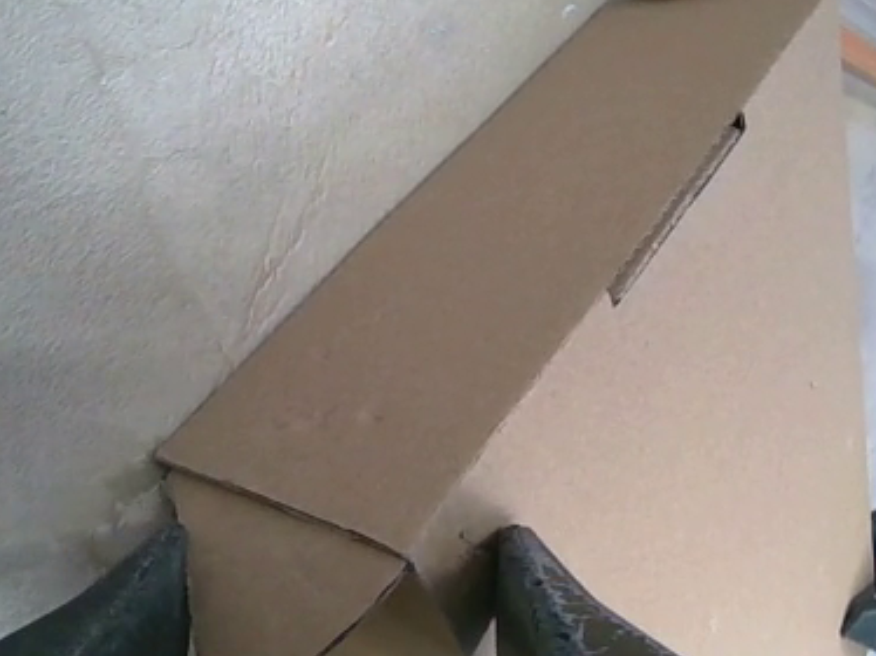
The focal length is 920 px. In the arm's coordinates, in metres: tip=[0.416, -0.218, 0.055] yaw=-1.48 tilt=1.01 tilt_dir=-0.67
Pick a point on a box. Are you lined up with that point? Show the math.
Box: at (591, 340)
Where the gripper would land if lowered straight down: (348, 550)
Error right in the picture ≈ 0.037 m
Error up in the picture ≈ 0.033 m
Picture right, in the arm's axes = (cos(yaw), sin(yaw)) = (cos(-1.48), sin(-1.48)) = (0.091, -0.996)
Picture up, in the arm's axes = (-sin(yaw), cos(yaw)) = (0.996, 0.091)
Move = error right × picture right + error up × picture up = 0.037 × (0.091, -0.996) + 0.033 × (0.996, 0.091) = (0.036, -0.034) m
Goal = tip + move = (0.416, -0.218) + (0.036, -0.034) = (0.452, -0.252) m
Distance to move = √(0.036² + (-0.034)²) = 0.050 m
Lined up (within 0.02 m)? 0.050 ≥ 0.02, so no
